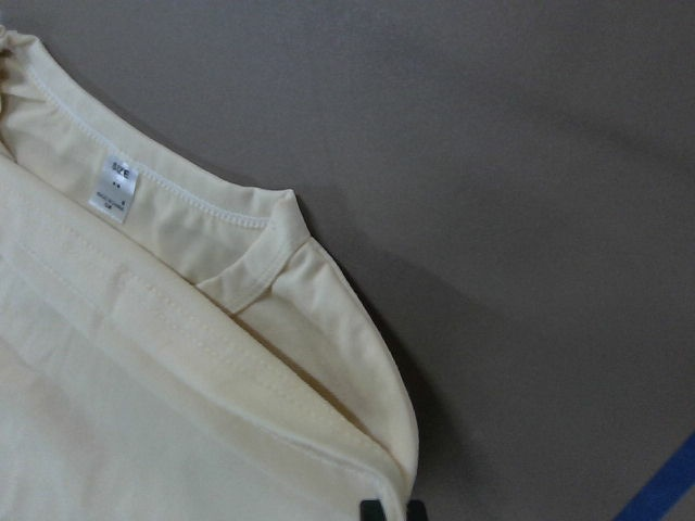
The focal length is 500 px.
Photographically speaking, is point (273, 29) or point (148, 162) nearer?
point (273, 29)

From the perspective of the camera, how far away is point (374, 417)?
0.188m

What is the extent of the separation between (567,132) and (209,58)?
6.02 inches

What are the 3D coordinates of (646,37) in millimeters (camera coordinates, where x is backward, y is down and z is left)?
(-165, -73, -98)

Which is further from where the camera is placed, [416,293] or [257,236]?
[257,236]

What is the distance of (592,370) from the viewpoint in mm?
180

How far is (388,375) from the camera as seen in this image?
0.614 ft

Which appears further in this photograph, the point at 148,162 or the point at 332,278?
the point at 148,162

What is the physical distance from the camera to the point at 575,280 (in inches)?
7.07

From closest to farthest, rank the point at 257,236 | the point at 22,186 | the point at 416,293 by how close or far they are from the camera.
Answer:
1. the point at 416,293
2. the point at 257,236
3. the point at 22,186

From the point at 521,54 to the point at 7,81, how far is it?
250 millimetres

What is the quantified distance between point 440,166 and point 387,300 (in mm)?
57

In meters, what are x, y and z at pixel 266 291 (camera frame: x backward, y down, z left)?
(-0.219, 0.014, 0.036)

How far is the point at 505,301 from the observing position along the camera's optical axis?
188 mm

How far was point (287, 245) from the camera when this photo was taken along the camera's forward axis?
21.2cm

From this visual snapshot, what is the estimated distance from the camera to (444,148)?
0.629 ft

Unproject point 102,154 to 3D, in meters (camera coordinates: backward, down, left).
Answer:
(-0.248, -0.052, 0.122)

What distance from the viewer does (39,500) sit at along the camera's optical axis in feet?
0.847

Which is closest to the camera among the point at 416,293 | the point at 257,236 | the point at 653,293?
the point at 653,293

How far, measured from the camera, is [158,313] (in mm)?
224

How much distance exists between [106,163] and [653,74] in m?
0.235

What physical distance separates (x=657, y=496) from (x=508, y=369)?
0.065m

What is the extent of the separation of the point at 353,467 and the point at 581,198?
125mm
